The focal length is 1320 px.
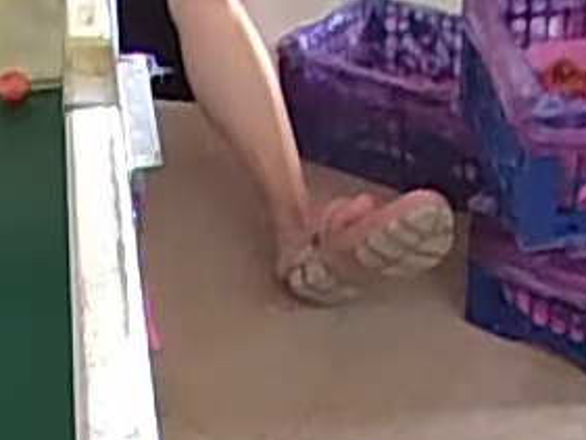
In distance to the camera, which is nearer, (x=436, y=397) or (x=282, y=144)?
(x=436, y=397)

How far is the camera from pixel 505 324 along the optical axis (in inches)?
60.37

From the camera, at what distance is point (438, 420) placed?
141.7 centimetres

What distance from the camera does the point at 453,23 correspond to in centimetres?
192.7

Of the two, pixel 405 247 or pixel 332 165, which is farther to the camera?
pixel 332 165

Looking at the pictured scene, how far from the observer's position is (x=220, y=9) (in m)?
1.593

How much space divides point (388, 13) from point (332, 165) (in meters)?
0.274

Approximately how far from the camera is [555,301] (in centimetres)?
146.9

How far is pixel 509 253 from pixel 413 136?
266 mm

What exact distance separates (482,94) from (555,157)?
0.884ft

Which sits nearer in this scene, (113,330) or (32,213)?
(113,330)

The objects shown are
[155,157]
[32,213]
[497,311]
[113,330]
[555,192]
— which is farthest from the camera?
[497,311]

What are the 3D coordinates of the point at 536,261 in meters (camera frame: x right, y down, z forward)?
(0.264, 0.045, 1.442)

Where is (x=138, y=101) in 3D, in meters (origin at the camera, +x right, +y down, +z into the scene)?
(-0.118, -0.091, 1.005)

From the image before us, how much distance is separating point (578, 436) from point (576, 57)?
1.552 feet

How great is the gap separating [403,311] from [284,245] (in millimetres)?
200

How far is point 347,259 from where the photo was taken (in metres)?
1.471

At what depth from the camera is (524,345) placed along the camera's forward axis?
4.987ft

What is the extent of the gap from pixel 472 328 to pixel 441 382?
0.129 meters

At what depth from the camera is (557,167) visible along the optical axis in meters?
1.359

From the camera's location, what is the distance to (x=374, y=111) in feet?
5.925

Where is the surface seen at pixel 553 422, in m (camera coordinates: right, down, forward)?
(0.277, 0.215, 1.417)

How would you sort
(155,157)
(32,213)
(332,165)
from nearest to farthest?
(155,157), (32,213), (332,165)
